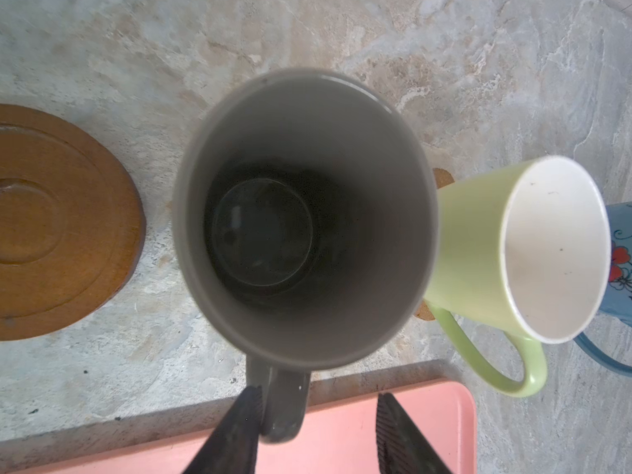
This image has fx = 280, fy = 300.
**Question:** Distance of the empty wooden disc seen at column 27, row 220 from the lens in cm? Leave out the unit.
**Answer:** 14.4

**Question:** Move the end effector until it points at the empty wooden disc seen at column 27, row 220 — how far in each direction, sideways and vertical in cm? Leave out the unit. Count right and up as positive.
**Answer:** (-14.9, +3.2)

